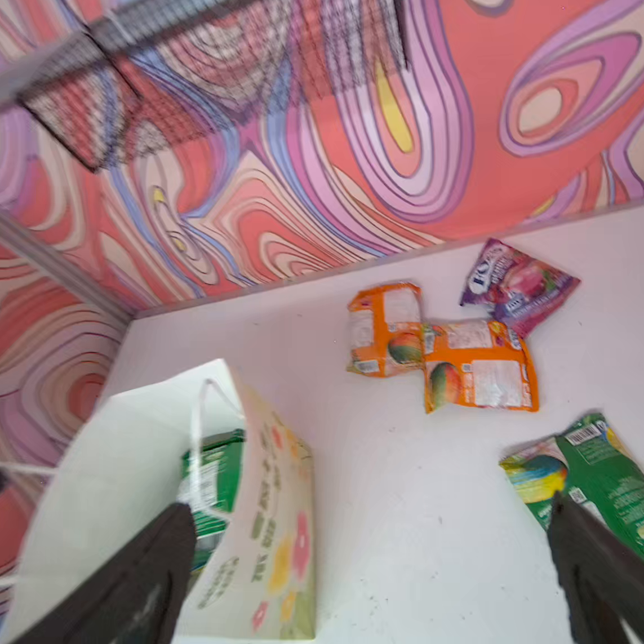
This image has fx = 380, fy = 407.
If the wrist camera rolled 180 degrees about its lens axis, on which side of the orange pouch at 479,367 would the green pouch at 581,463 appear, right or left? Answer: left
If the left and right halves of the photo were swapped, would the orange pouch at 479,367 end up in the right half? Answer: no
